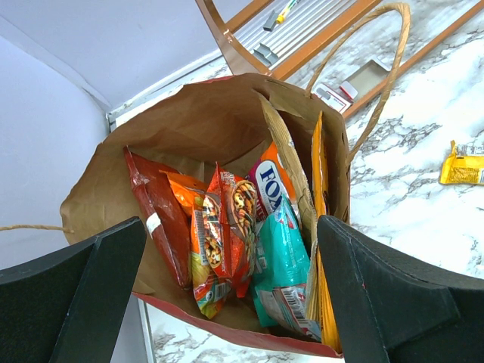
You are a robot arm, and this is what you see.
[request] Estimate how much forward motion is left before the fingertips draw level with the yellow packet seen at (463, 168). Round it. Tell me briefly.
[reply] Still 19 cm.
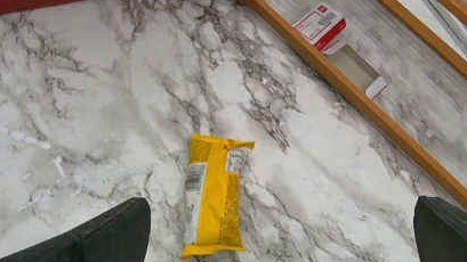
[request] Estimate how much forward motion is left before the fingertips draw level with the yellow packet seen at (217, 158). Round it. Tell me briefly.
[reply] Still 17 cm.
